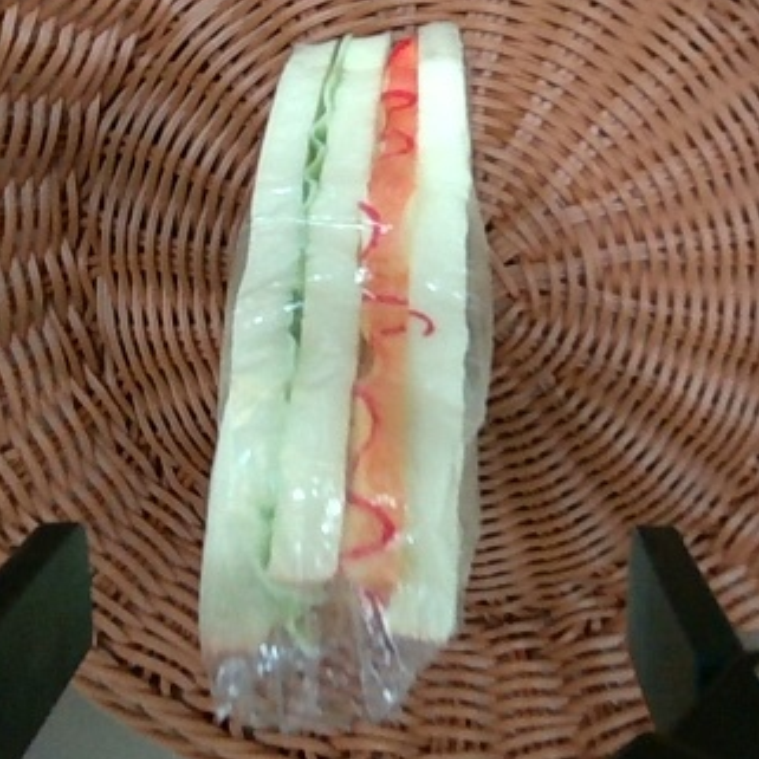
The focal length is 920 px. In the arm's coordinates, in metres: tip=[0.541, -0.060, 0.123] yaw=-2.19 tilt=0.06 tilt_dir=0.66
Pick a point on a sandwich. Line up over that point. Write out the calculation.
Sandwich: at (346, 379)
Spot straight below the gripper: (367, 536)
Error right in the image ≈ -0.005 m
Error up in the image ≈ 0.023 m
Image right, in the arm's axes = (cos(yaw), sin(yaw)) = (cos(-2.19), sin(-2.19)) = (-0.580, -0.814)
Image up, in the arm's axes = (-sin(yaw), cos(yaw)) = (0.814, -0.580)
Move = error right · image right + error up · image up = -0.005 · (-0.580, -0.814) + 0.023 · (0.814, -0.580) = (0.022, -0.009) m
New position = tip + move = (0.541, -0.060) + (0.022, -0.009) = (0.563, -0.069) m
Distance to move = √(0.022² + (-0.009)²) = 0.024 m
Already lined up (within 0.02 m)? 0.024 ≥ 0.02, so no
